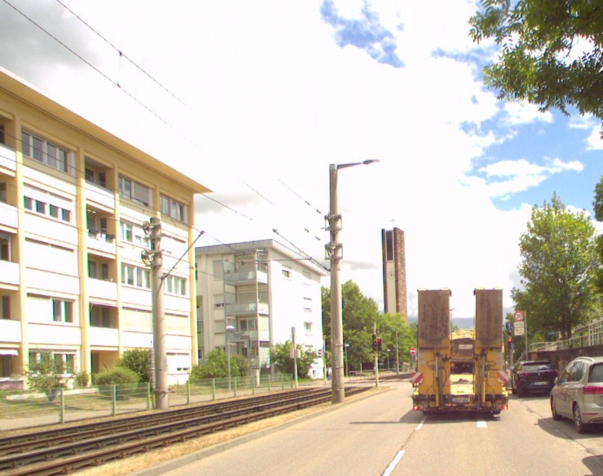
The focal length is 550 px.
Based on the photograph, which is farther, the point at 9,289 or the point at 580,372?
the point at 9,289

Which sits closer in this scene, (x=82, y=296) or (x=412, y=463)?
(x=412, y=463)

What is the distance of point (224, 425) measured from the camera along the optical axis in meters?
15.5

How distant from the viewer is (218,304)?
200ft

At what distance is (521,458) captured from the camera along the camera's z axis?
7533 mm

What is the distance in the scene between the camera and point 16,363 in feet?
96.0

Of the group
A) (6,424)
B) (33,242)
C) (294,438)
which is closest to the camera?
(294,438)

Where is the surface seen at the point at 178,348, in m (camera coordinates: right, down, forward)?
(-7.99, 7.61, 40.49)

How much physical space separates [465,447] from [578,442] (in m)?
2.10

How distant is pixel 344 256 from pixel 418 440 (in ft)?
42.6

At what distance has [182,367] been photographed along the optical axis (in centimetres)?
4089

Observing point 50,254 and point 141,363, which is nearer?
point 141,363

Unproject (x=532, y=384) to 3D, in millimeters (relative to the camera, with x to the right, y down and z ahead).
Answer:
(9317, 5654, 20468)

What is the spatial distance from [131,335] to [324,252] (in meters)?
18.3

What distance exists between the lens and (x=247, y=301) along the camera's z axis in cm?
5870

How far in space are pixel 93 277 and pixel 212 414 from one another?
680 inches

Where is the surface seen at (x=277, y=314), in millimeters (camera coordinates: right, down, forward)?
(-2068, 7601, 57549)

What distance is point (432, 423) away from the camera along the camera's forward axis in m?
13.1

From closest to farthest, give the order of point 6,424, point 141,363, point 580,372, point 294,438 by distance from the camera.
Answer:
point 580,372 < point 294,438 < point 6,424 < point 141,363

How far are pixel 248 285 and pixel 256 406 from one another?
34507 millimetres

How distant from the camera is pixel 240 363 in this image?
39.2 meters

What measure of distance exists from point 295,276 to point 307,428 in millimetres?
48664

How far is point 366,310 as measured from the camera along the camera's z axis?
2947 inches
